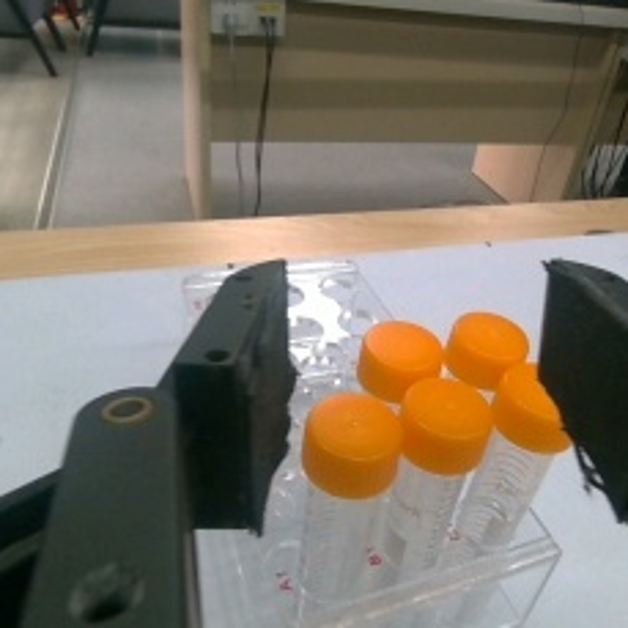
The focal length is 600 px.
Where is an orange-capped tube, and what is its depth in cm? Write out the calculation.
Position in the image: (399, 360)
Edge pixels: (359, 353), (440, 370)
Size in pixels = √((440 - 359)² + (370 - 353)²) = 83 px
Physical size ≈ 2.0 cm
Distance from the camera = focal length × physical size / size in pixels = 600 × 2.0 / 83 = 14.5 cm
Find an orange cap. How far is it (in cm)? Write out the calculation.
Position in the image: (349, 456)
Edge pixels: (345, 497), (358, 394)
Size in pixels = √((358 - 345)² + (497 - 394)²) = 104 px
Physical size ≈ 2.2 cm
Distance from the camera = focal length × physical size / size in pixels = 600 × 2.2 / 104 = 12.7 cm
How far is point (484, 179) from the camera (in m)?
2.416
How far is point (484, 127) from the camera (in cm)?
169.7
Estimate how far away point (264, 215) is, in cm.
195.1
